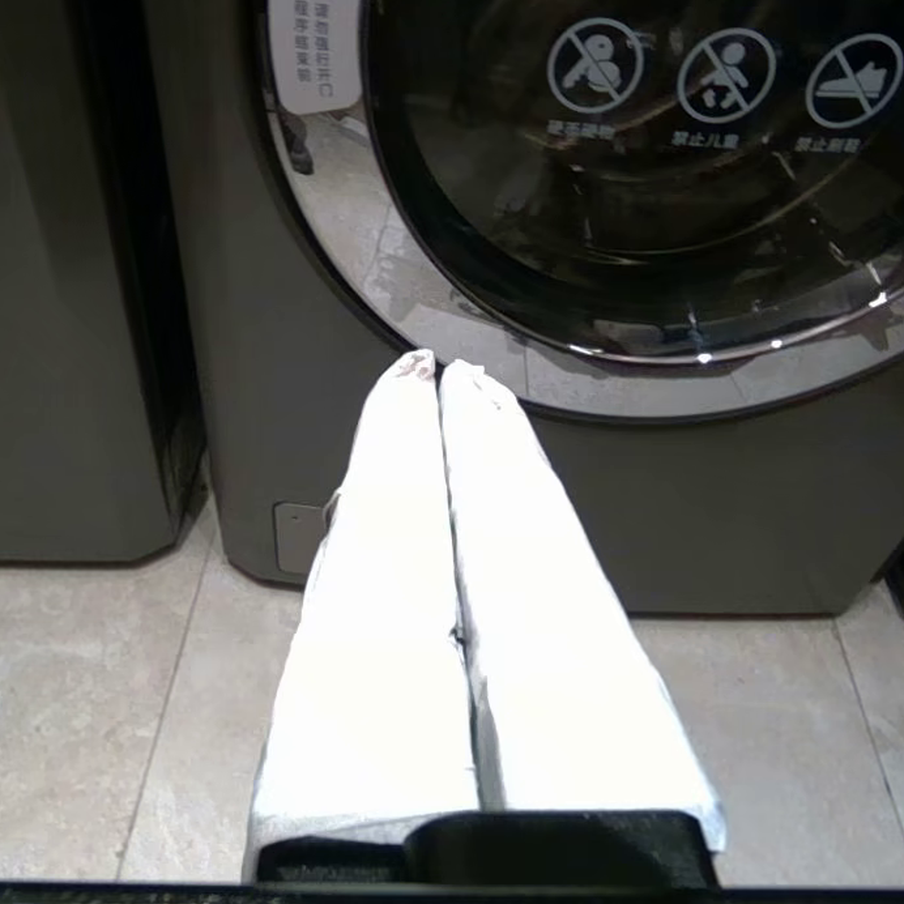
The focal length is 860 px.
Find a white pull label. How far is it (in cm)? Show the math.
Position in the image: (302, 47)
Opposite edges: (269, 39), (358, 39)
Apparent span = 358 - 269 = 89 px
Physical span ≈ 5.0 cm
Depth = focal length × physical span / apparent span = 860 × 5.0 / 89 = 48.3 cm
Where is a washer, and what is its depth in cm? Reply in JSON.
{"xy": [772, 293], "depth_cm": 58.6}
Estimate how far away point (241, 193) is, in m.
0.558
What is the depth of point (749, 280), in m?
0.583
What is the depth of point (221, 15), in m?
0.480
